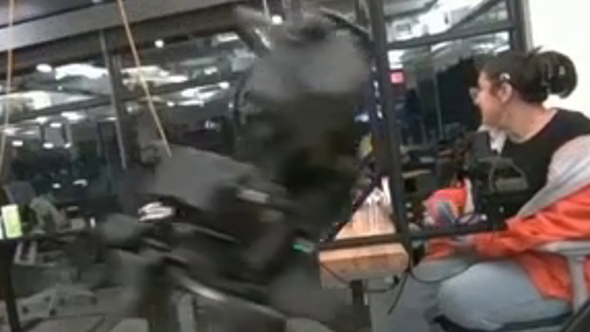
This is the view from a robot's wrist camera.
**Question:** Find the real distance, not the image one, between the spot at (172, 27) and the spot at (81, 310). Answer in feet.
**Answer:** 7.0 ft

**Question:** Camera-to-spot at (588, 5) range? Answer in feet.
**Answer:** 13.9 ft

**Question:** Depth reading at the spot at (436, 11)? Answer in feet.
**Answer:** 15.5 ft

**Question:** Calculate the distance from the spot at (89, 25) to the spot at (436, 11). Answer in feet.
**Answer:** 7.8 ft

**Question:** Measure the straight-line distance from the spot at (469, 19) to the spot at (588, 5). Answer in feet.
**Answer:** 2.3 ft

**Question:** Work out how far the spot at (79, 130) is from the camera's viewpoint. Answer in feet.
**Answer:** 15.8 ft

